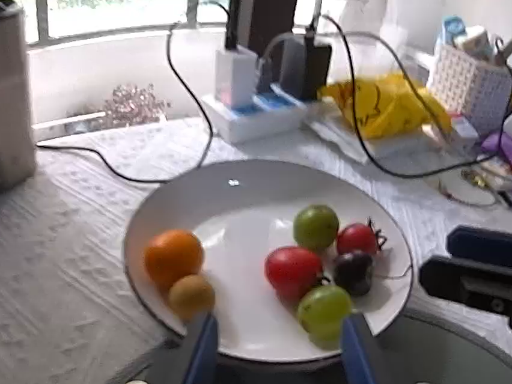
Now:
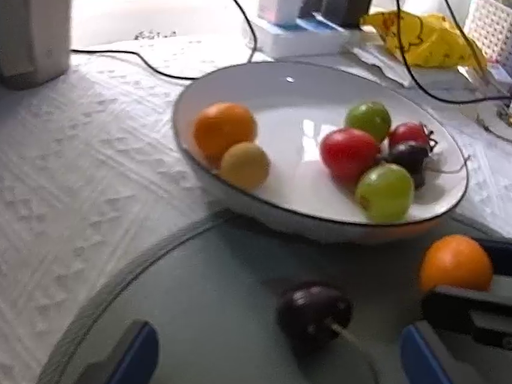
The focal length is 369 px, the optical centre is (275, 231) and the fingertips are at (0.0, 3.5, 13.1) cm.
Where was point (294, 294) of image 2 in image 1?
out of view
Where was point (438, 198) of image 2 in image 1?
[383, 304]
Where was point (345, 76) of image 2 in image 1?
[295, 169]
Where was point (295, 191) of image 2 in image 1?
[241, 315]
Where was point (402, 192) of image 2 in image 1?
[339, 313]
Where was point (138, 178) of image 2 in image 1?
[101, 302]
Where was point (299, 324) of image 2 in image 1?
out of view
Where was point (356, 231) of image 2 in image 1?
[286, 367]
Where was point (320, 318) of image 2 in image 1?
out of view
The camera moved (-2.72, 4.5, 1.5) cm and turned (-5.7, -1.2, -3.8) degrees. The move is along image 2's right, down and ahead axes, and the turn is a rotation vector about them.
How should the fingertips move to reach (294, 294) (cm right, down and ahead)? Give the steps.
Same point in image 1: out of view, so can't triangulate
Depth ≈ 13.1 cm
Right of the camera = (x - centre x) × depth / focal length = (294 - 275) × 13.1 / 369 = 0.7 cm
Down from the camera = (y - centre y) × depth / focal length = (294 - 231) × 13.1 / 369 = 2.2 cm
Offset = (right, down, depth) - fingertips = (0.7, 2.2, 13.1) - (0.0, 3.5, 13.1) = (0.7, -1.3, 0.0) cm
Between the fingers? maybe
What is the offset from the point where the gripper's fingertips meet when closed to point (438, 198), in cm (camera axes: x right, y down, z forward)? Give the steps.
Same point in image 1: (383, 304)
Lens distortion: too large to triangulate
Depth ≈ 19.4 cm
Right of the camera ≈ 9.2 cm
Down from the camera ≈ -1.8 cm
Offset = (right, down, depth) - fingertips = (9.2, -1.8, 19.4) - (0.0, 3.5, 13.1) = (9.2, -5.3, 6.3) cm
Between the fingers? no
